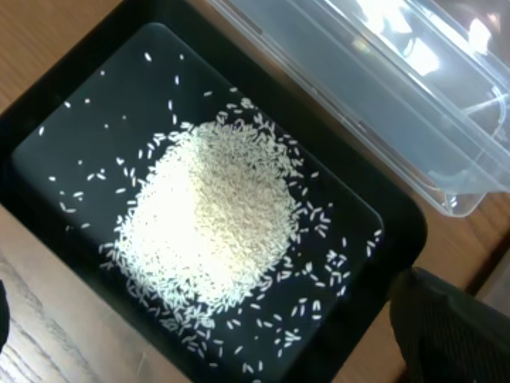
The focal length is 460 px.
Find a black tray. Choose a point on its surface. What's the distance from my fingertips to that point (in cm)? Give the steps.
Where the fingertips would meet: at (191, 294), depth ~ 9.5 cm
Black tray: at (46, 135), depth ~ 33.6 cm
Forward = object depth - fingertip depth = 33.6 - 9.5 = 24.1 cm
Right of the fingertips ~ -10.9 cm
Down from the fingertips ~ -3.1 cm
Distance = sqrt(forward**2 + right**2 + down**2) = sqrt(24.1**2 + (-10.9)**2 + (-3.1)**2) = 26.6 cm
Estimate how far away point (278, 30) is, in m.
0.355
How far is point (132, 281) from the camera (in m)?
0.320
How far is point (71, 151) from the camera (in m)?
0.335
